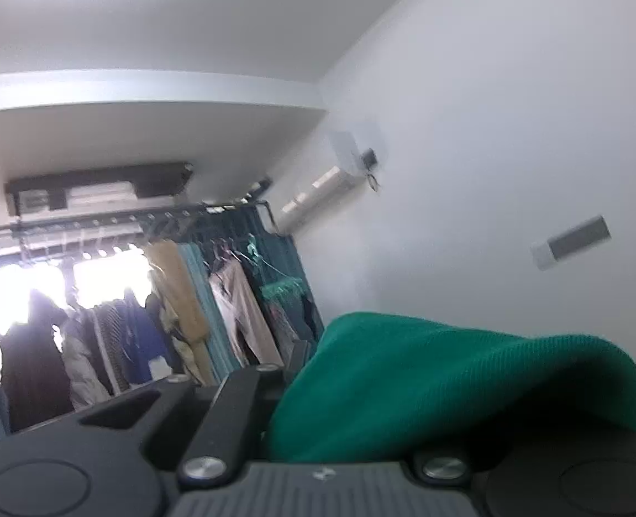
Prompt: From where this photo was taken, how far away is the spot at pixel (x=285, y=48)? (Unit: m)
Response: 1.80

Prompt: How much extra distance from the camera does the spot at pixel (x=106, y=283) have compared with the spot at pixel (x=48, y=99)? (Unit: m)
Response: 0.66

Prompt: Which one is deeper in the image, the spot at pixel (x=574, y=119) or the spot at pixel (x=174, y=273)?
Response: spot at pixel (x=174, y=273)

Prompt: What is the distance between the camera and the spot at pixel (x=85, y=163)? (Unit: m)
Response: 1.70

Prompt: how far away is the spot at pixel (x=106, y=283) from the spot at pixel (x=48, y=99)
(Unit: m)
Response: 0.99

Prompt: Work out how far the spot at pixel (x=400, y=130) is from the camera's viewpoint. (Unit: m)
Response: 1.86

